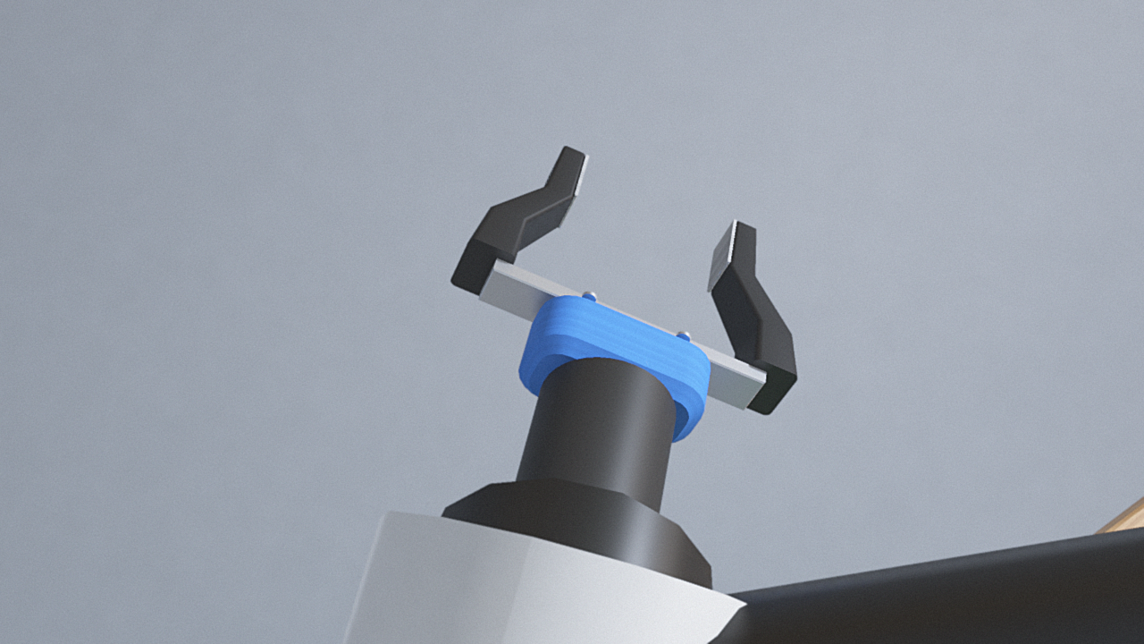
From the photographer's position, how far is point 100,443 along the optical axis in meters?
1.67

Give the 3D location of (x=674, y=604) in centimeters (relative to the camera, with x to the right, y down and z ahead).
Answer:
(2.3, 6.3, 31.3)

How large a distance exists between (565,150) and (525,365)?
0.10 meters

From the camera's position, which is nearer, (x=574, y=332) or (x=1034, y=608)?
(x=1034, y=608)

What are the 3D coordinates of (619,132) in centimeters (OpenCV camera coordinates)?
(6.1, -23.9, 177.0)

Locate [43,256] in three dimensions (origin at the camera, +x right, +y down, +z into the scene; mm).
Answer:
(-653, -81, 1726)

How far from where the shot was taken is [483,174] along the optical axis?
175.5cm

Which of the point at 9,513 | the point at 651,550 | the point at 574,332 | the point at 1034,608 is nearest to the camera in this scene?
the point at 1034,608

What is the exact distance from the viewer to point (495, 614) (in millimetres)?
309

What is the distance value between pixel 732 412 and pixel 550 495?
132.7cm

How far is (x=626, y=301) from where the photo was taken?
1.71 m

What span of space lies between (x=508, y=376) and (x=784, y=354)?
1.22m

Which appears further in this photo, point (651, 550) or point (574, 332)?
point (574, 332)

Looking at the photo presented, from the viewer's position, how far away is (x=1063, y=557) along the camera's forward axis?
0.30 metres

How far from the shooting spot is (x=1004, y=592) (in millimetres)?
301

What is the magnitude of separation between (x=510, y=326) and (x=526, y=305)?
1.24 m

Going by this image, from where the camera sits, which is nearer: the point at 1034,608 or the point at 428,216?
the point at 1034,608

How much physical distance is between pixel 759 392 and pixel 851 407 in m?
1.23

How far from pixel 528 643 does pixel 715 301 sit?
22.7cm

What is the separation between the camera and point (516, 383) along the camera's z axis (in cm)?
168.5

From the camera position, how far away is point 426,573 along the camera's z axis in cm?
32.0

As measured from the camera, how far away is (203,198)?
5.730 feet

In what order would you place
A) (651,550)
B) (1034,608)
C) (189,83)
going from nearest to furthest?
(1034,608) < (651,550) < (189,83)
